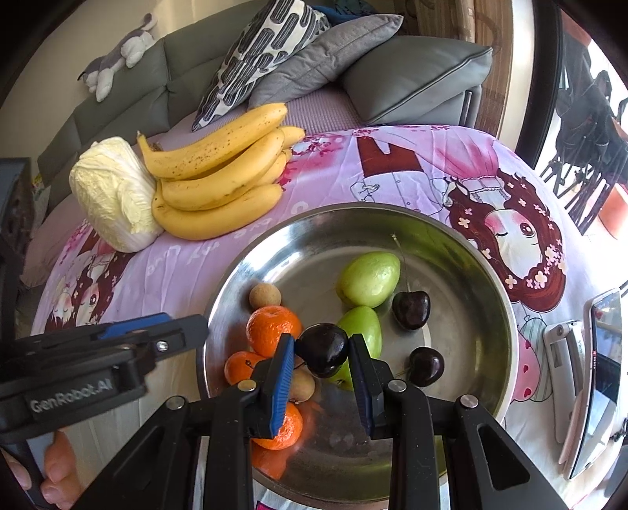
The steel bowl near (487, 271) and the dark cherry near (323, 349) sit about one hundred thirty-eight millimetres from each other.
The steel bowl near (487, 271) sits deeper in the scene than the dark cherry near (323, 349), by thirty-six millimetres.
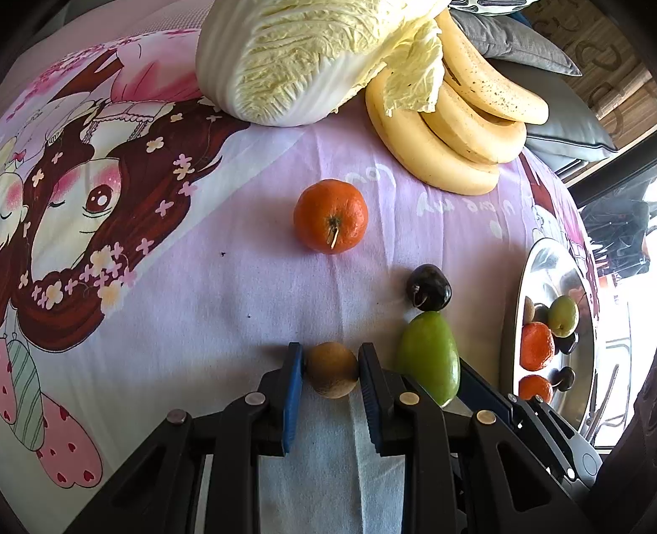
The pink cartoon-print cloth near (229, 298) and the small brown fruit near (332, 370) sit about fifty-nine millimetres from each other.
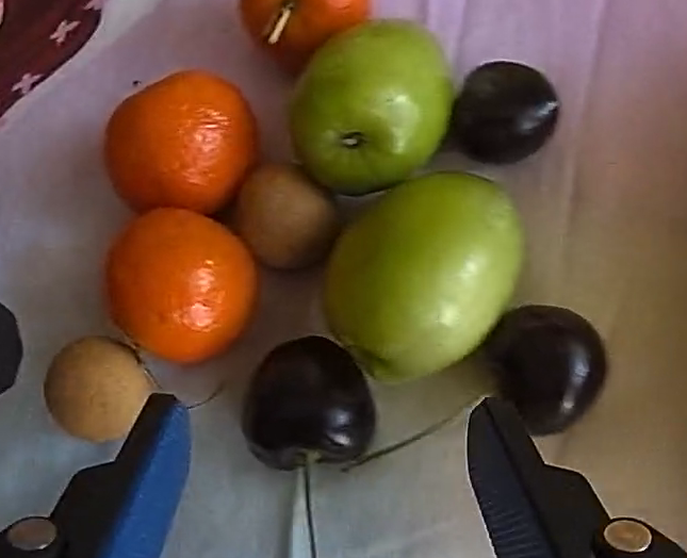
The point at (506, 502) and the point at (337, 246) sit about sixty-nine millimetres from each other.
